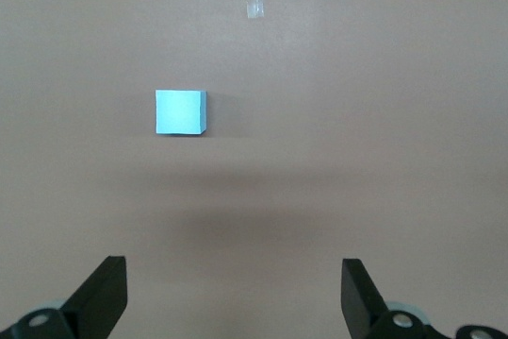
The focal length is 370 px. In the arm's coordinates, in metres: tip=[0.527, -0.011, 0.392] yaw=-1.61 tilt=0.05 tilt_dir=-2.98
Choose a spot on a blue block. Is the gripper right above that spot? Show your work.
Blue block: pixel (181, 109)
Going straight down, the gripper lands at: (249, 131)
Offset right in the picture ~ -0.095 m
Offset up in the picture ~ 0.040 m
Picture right, in the arm's axes = (cos(yaw), sin(yaw)) = (cos(-1.61), sin(-1.61)) = (-0.039, -0.999)
Picture up, in the arm's axes = (-sin(yaw), cos(yaw)) = (0.999, -0.039)
Move = offset right * picture right + offset up * picture up = -0.095 * (-0.039, -0.999) + 0.040 * (0.999, -0.039) = (0.044, 0.093) m
Goal = tip + move = (0.527, -0.011) + (0.044, 0.093) = (0.571, 0.082) m
Distance to move = sqrt(0.044**2 + 0.093**2) = 0.103 m
Lined up (within 0.02 m)? 0.103 >= 0.02, so no
